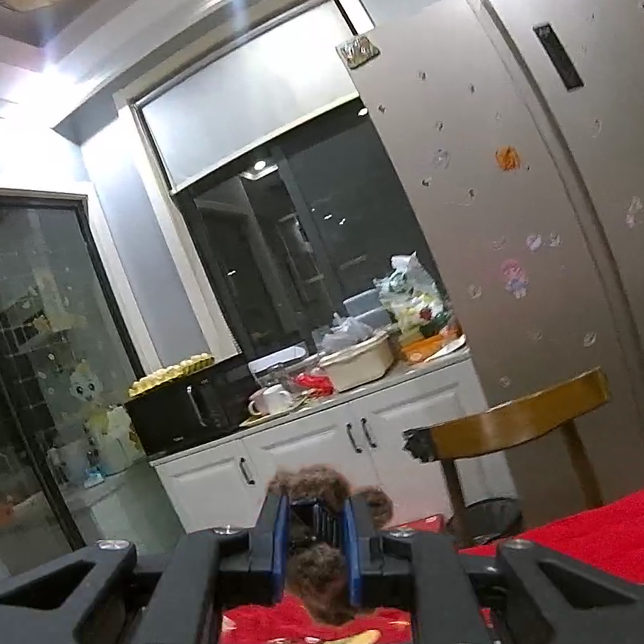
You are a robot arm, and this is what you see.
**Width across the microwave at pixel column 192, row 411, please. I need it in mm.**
273 mm

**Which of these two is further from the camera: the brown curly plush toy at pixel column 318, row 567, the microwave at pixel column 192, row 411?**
the microwave

